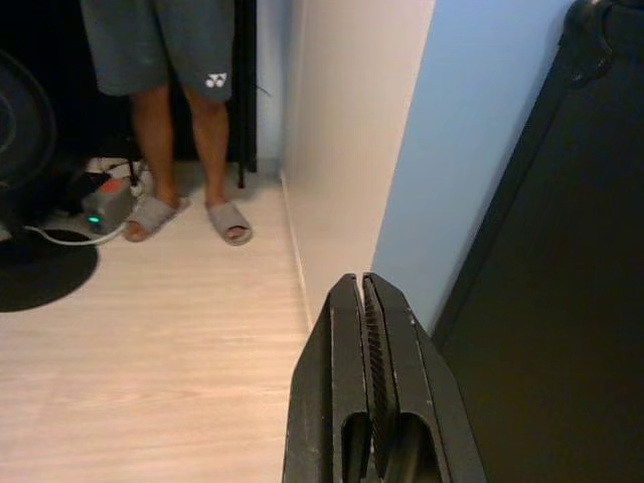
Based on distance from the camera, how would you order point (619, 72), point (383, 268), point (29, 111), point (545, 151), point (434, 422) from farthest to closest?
point (29, 111)
point (383, 268)
point (545, 151)
point (619, 72)
point (434, 422)

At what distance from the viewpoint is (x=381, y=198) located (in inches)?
19.60

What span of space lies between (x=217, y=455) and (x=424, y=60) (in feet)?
2.624

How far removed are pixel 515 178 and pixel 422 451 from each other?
0.446m

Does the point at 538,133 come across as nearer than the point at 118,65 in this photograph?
Yes

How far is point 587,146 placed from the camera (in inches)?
14.16

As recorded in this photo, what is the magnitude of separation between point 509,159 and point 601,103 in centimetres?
12.1

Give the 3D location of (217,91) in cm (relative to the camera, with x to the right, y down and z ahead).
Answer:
(-27.3, -38.4, 107.6)

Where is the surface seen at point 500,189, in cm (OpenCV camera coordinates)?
(20.8, -5.5, 47.7)

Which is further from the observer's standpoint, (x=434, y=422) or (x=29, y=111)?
(x=29, y=111)

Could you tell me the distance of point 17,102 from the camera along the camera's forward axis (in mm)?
901

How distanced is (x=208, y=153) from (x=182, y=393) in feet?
2.333

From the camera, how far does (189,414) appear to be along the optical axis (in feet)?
2.868

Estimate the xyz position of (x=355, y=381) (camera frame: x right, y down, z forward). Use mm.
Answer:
(6, 25, 70)

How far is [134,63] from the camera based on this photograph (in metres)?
1.003

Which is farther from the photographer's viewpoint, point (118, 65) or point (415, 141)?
point (118, 65)

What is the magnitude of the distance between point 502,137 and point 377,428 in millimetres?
438

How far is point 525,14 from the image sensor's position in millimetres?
363

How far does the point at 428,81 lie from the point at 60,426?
93.4 cm

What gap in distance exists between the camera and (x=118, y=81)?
102.2 centimetres

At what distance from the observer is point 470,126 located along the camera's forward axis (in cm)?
42.8

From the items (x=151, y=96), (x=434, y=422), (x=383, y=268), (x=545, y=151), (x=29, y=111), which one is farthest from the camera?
(x=151, y=96)

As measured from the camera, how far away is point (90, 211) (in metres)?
1.245
